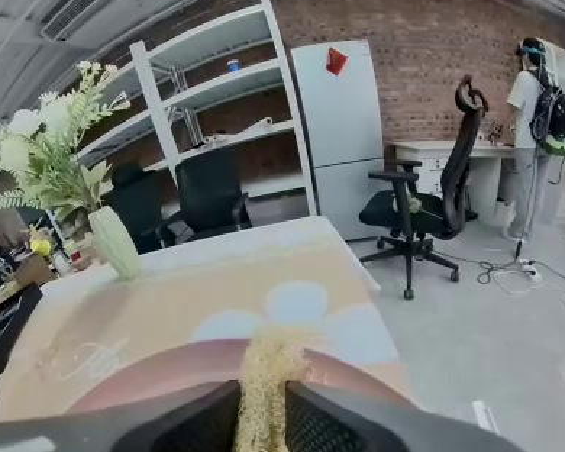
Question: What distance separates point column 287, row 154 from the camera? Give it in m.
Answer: I'd estimate 2.107 m.

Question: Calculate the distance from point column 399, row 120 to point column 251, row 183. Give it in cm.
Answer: Around 153.6 cm, point to point.

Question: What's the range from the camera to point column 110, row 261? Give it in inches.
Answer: Depth: 11.9 in.

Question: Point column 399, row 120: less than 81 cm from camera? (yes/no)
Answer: no

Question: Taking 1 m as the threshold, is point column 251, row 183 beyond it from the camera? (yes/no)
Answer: yes

